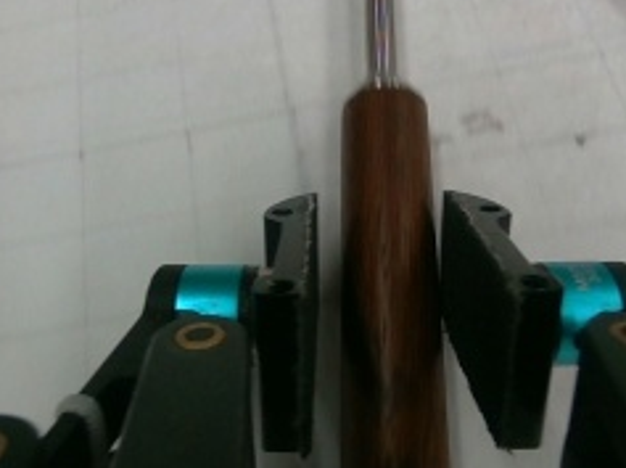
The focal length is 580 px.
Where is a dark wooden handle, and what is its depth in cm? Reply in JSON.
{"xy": [394, 408], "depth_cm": 8.0}
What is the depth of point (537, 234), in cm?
11.5
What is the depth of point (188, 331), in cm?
6.6
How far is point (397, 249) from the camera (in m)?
0.09
